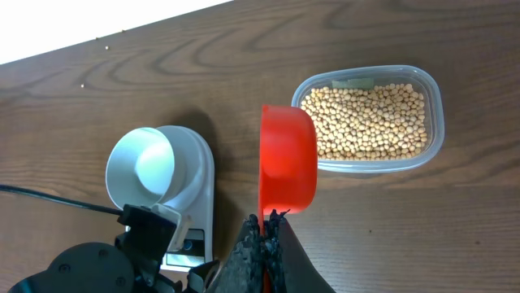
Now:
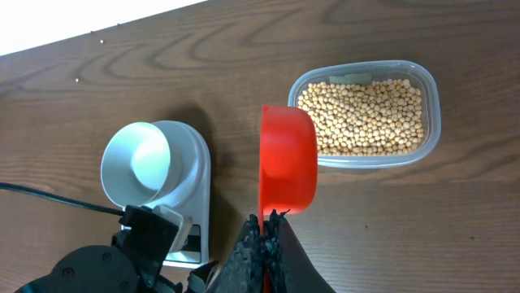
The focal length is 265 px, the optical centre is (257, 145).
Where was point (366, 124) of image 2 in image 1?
[369, 128]
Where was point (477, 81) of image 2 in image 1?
[480, 85]
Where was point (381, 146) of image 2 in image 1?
[384, 151]
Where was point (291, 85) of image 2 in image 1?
[294, 90]
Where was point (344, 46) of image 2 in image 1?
[346, 51]
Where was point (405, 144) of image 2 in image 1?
[408, 148]
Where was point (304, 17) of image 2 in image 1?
[306, 22]
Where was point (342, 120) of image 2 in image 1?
[345, 125]
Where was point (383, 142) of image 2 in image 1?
[386, 147]
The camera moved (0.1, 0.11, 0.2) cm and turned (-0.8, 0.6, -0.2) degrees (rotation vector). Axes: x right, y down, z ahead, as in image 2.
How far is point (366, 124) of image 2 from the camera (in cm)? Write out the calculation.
Match in image 1: (369, 128)
Lens distortion: small
Without the rotation = (369, 128) rotated by (0.8, -0.6, 0.2) degrees = (366, 125)
Shift in y = 125 - 124 = 1 px, too small to triangulate
Depth ≈ 30.7 cm
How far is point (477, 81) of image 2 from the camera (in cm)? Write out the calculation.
Match in image 1: (480, 85)
Lens distortion: small
Without the rotation = (480, 85) rotated by (0.8, -0.6, 0.2) degrees = (476, 82)
Shift in x = 476 - 477 = -1 px, too small to triangulate
Depth ≈ 32.7 cm
